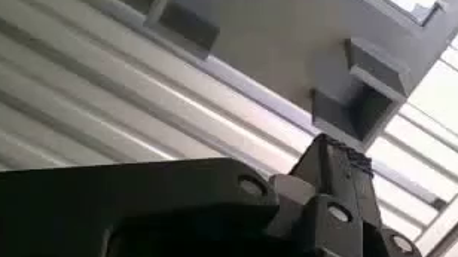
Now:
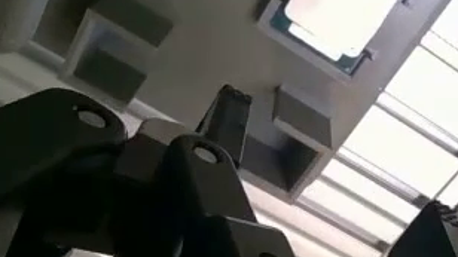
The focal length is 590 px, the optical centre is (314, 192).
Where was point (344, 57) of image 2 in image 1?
[417, 7]
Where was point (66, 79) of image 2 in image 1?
[151, 25]
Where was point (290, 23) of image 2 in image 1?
out of view
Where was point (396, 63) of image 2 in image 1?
out of view
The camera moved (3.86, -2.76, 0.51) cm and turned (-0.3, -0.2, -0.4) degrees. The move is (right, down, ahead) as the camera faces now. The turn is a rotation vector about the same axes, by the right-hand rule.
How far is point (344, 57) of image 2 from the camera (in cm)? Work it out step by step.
In image 1: (417, 7)
Lens distortion: small
Corrected for the turn = (417, 7) rotated by (0.3, 0.2, 0.4) degrees = (421, 4)
Shift in x = 421 - 344 = 77 px
Pixels from centre = 421 - 314 = 107 px
Depth = (focal length * move right - pixels from centre * move ahead) / shift = (590 * 3.86 - 107 * 0.51) / 77 = (2277.4 - 54.57) / 77 = 2222.83 / 77 = 28.9 cm
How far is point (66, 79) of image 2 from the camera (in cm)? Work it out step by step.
In image 1: (151, 25)
Lens distortion: small
Corrected for the turn = (151, 25) rotated by (0.3, 0.2, 0.4) degrees = (154, 21)
Shift in x = 154 - 66 = 88 px
Pixels from centre = 154 - 314 = -160 px
Depth = (focal length * move right - pixels from centre * move ahead) / shift = (590 * 3.86 - (-160) * 0.51) / 88 = (2277.4 - (-81.6)) / 88 = 2359 / 88 = 26.8 cm
